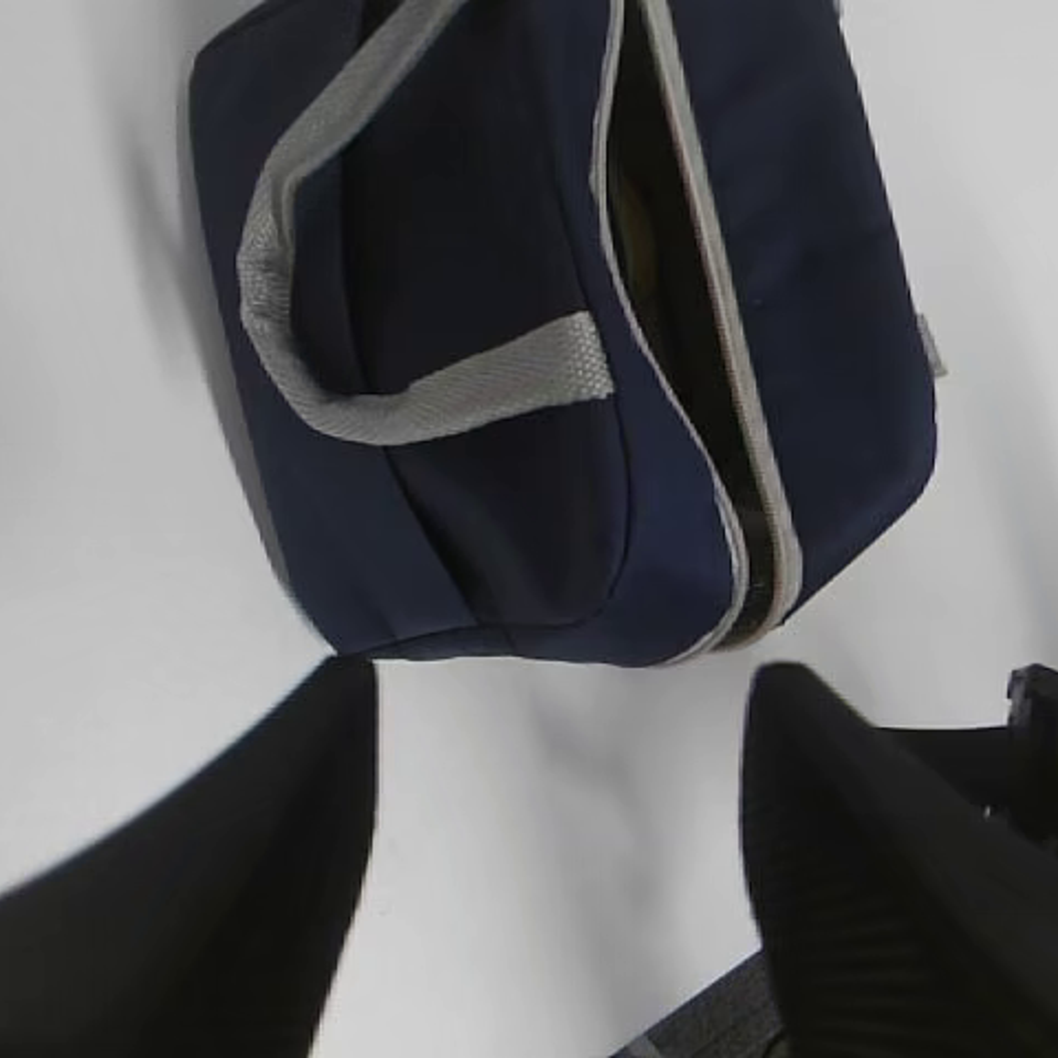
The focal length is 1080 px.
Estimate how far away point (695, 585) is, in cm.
26.9
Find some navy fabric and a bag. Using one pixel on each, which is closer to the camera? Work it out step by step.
Navy fabric: pixel (801, 197), depth ≈ 30.3 cm
Bag: pixel (585, 369), depth ≈ 23.7 cm
Compare the depths: 23.7 < 30.3
Closer to the camera: bag
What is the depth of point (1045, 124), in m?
0.697
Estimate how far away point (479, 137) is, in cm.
26.4
